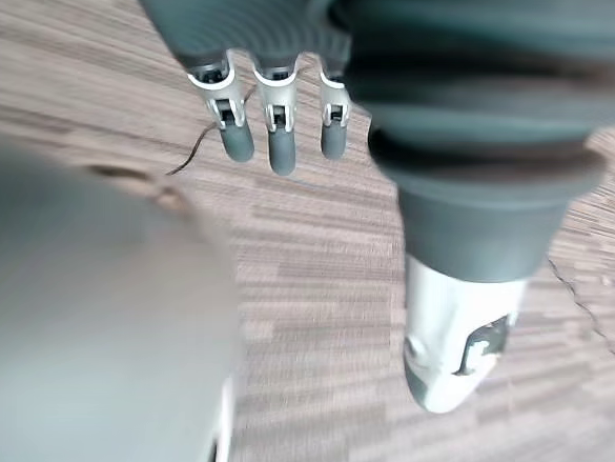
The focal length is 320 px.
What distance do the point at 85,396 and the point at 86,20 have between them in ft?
1.989

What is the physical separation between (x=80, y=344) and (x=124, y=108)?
0.501 meters

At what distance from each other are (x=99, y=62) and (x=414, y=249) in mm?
621

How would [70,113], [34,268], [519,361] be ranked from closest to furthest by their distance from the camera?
[34,268]
[70,113]
[519,361]

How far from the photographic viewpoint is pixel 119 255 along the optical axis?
0.153m

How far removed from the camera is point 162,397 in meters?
0.148

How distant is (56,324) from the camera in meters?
0.126

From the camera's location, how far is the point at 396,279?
27.96 inches

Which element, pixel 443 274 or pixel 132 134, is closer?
pixel 443 274

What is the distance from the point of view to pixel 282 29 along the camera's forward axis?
72 mm

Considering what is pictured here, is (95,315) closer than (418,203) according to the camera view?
No

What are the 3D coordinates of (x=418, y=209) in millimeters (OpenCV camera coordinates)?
(24, -5, 68)

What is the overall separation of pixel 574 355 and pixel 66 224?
1.345 metres

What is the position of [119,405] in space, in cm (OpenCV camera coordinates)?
(-7.7, 7.2, 13.4)

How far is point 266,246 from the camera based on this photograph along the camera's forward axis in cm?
59.1

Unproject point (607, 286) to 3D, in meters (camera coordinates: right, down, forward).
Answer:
(1.153, 0.214, 1.169)

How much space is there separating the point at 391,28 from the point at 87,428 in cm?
16.5

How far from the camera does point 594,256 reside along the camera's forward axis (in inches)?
44.98

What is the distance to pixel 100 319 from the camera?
135mm

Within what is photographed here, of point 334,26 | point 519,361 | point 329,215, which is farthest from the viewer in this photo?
point 519,361

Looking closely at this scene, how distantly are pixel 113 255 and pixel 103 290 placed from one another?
1.8cm

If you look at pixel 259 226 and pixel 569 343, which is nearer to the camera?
pixel 259 226

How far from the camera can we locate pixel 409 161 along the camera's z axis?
0.060 meters
